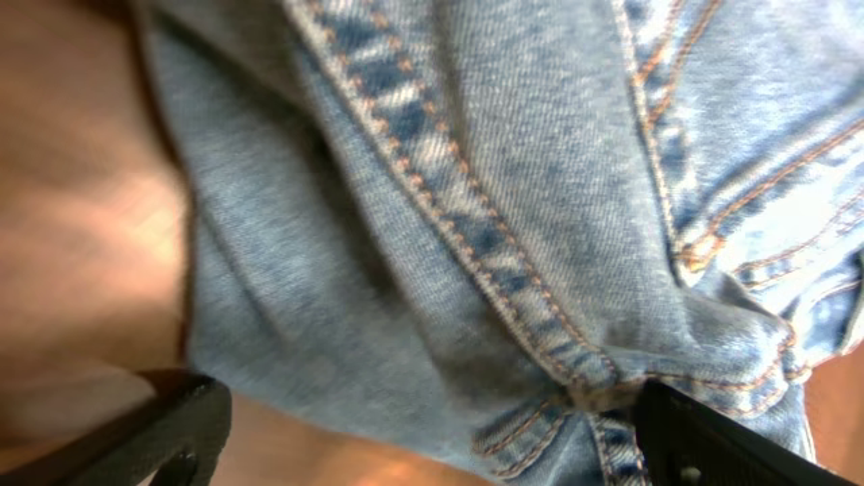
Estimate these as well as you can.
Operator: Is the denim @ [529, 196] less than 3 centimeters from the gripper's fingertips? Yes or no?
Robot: No.
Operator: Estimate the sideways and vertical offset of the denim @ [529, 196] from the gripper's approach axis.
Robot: Right by 2.1 centimeters, up by 4.1 centimeters.
